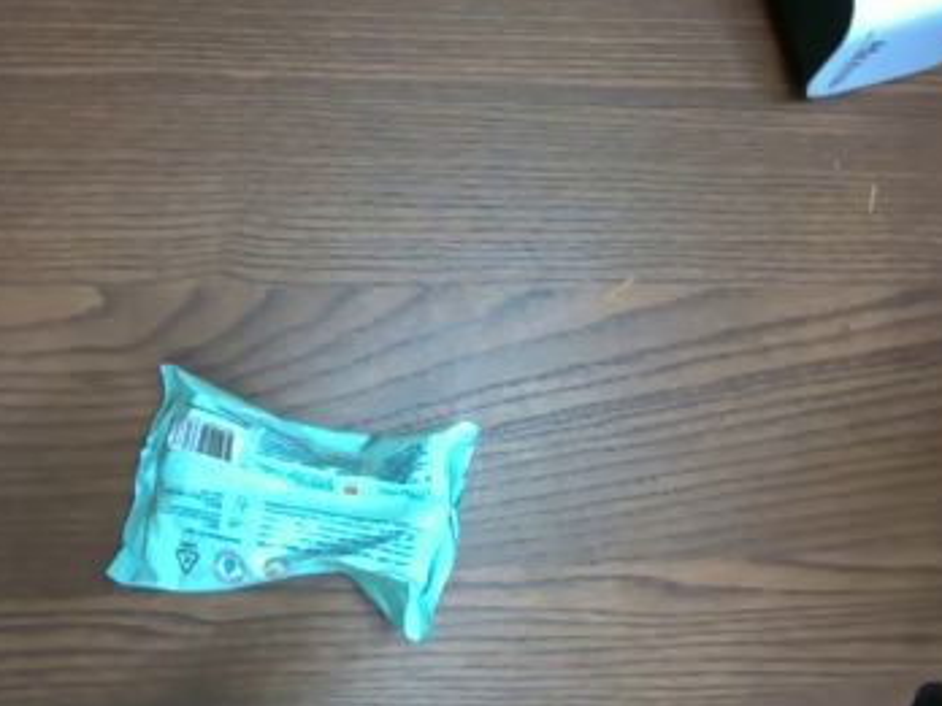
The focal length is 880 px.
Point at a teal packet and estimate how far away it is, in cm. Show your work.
Pixel: (274, 499)
Edges: (138, 473), (457, 535)
Apparent size = √((457 − 138)² + (535 − 473)²) = 325 px
Actual size ≈ 12.3 cm
Distance = focal length × actual size / apparent size = 880 × 12.3 / 325 = 33.3 cm
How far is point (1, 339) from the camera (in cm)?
34.4
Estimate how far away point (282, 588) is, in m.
0.353
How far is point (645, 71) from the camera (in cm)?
39.6
